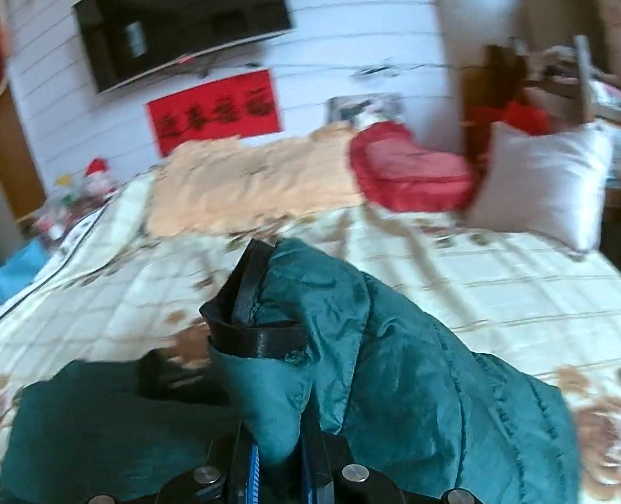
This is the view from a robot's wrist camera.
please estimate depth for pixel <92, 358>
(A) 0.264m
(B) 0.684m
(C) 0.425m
(C)

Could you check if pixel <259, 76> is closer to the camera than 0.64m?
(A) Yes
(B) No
(B)

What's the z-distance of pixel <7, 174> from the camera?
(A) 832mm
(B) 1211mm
(B)

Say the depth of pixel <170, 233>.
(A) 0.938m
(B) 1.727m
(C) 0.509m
(A)

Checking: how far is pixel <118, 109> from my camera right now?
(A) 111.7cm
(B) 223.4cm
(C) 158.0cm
(A)

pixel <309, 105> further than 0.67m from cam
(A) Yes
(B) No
(A)

